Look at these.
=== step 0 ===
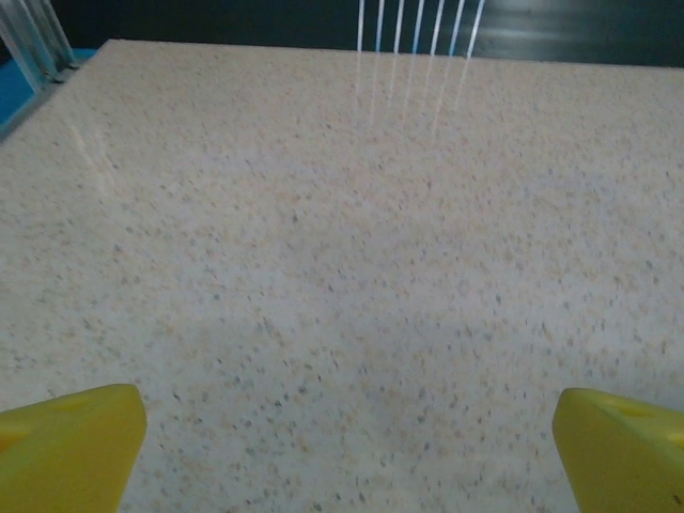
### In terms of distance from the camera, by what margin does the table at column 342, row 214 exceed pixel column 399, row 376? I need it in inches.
approximately 2.8 in

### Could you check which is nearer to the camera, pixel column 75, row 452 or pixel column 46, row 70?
pixel column 75, row 452

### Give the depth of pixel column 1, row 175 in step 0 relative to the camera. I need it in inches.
approximately 11.0 in

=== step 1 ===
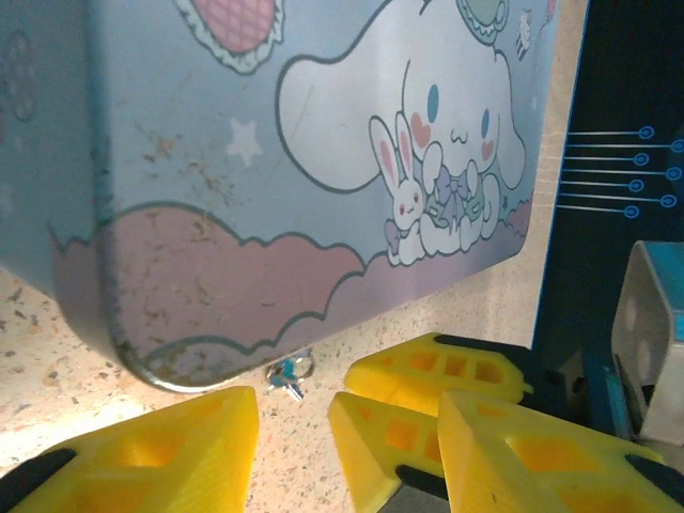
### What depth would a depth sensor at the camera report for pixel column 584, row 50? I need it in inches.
approximately 24.6 in

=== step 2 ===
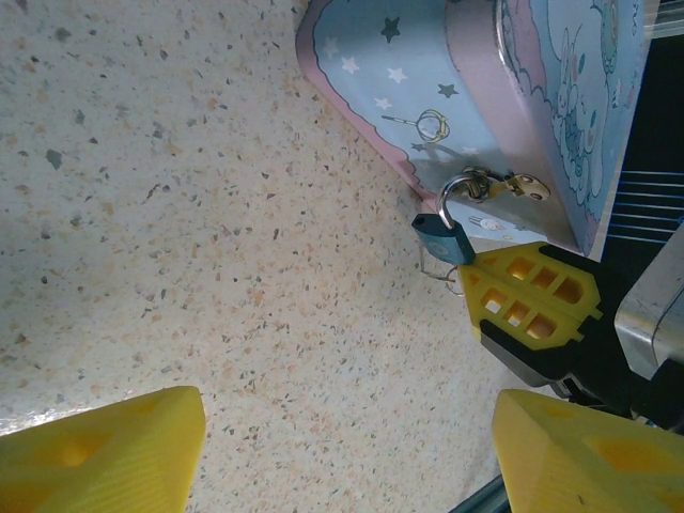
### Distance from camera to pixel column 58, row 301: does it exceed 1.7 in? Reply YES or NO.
YES

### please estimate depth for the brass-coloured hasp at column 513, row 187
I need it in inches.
approximately 6.6 in

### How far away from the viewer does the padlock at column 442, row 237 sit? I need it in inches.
approximately 7.4 in

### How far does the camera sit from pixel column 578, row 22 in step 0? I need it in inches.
approximately 15.7 in

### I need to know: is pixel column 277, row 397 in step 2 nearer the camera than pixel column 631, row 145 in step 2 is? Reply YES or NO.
YES

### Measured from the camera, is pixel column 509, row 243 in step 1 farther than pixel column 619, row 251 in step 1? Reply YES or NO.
NO

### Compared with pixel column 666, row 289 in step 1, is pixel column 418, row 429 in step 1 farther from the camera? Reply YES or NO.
YES

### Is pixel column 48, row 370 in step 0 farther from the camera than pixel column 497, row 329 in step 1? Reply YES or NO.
NO

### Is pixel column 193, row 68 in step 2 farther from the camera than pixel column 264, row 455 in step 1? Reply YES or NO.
NO

